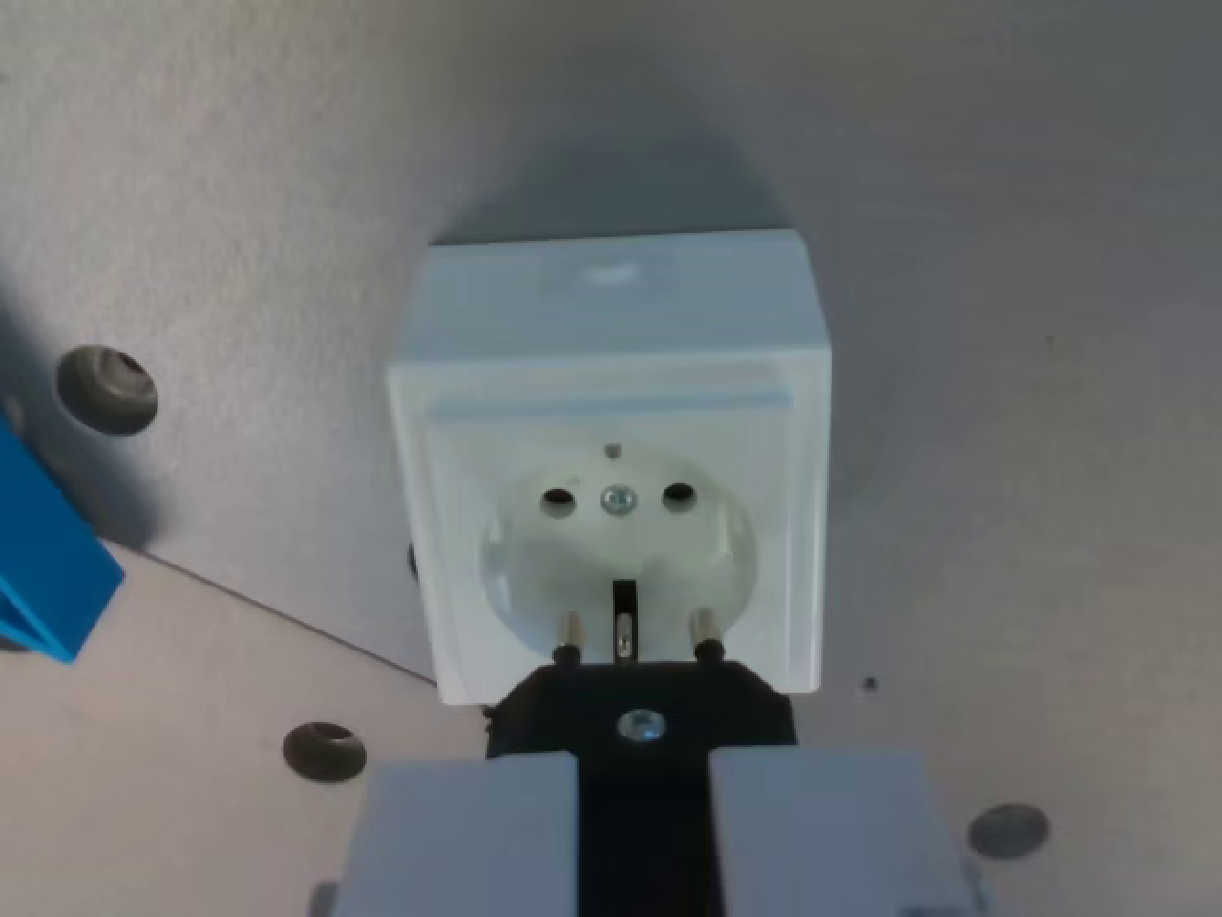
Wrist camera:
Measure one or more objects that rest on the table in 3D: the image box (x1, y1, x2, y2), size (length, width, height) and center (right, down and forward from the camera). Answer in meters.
white power socket: [388, 231, 831, 703]; [0.059, 0.057, 0.050]; [0.002, -0.001, 0.185] m

